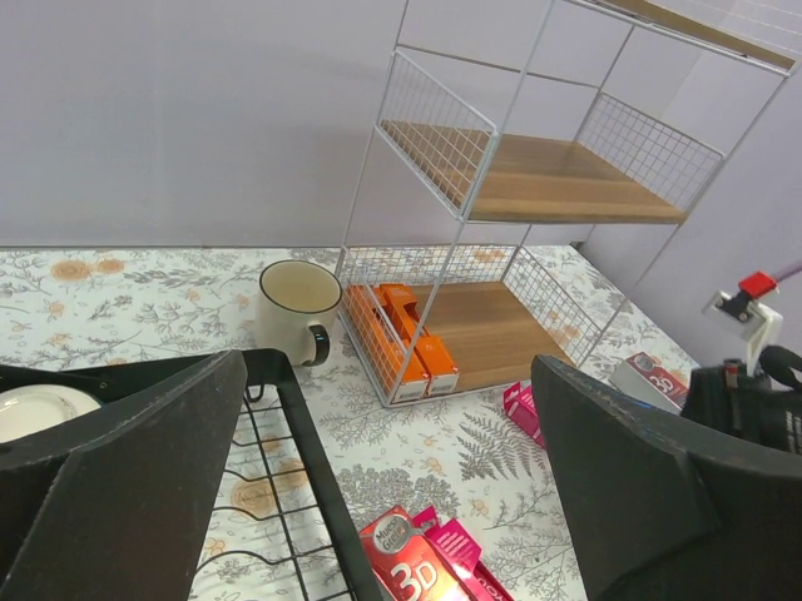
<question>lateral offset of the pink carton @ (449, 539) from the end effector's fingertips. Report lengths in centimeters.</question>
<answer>Right: 4.9 cm</answer>
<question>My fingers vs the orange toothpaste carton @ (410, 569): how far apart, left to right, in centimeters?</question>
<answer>Right: 1.6 cm</answer>
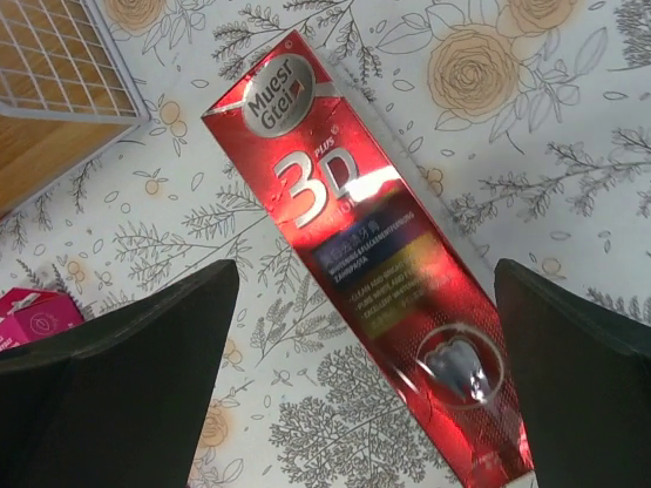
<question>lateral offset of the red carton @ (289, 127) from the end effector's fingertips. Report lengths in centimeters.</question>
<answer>Left: 3.1 cm</answer>
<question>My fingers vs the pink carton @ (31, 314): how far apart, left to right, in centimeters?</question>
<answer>Left: 18.8 cm</answer>
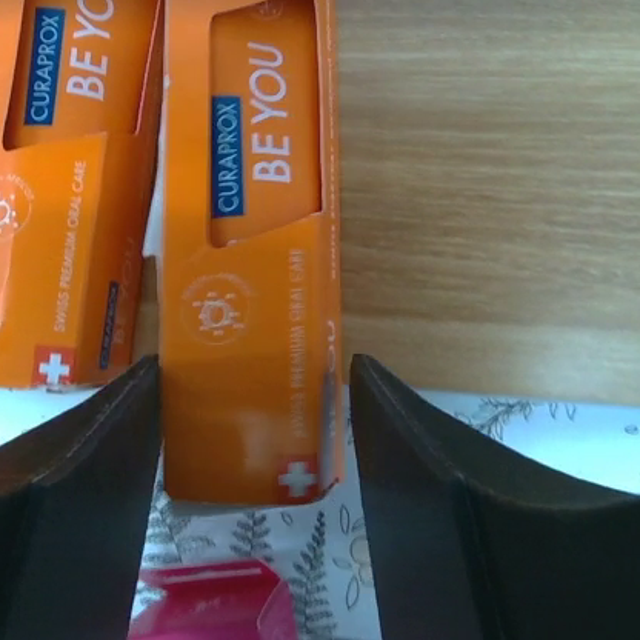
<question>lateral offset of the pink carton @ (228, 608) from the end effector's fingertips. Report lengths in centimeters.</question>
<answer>Left: 0.6 cm</answer>
